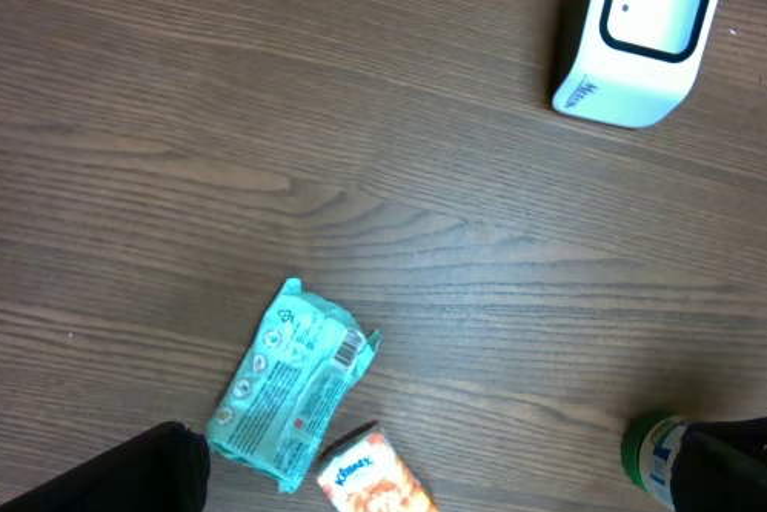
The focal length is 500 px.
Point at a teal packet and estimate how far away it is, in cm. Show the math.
Position in the image: (312, 351)
Endpoints: (245, 463), (335, 306)
Apparent size = √((335 − 245)² + (463 − 306)²) = 181 px
Real size ≈ 11.4 cm
Distance from the camera = focal length × real size ÷ apparent size = 500 × 11.4 ÷ 181 = 31.5 cm
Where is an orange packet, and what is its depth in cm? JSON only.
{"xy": [374, 491], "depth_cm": 32.8}
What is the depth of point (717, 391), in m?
0.405
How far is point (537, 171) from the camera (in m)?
0.388
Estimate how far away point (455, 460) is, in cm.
36.6
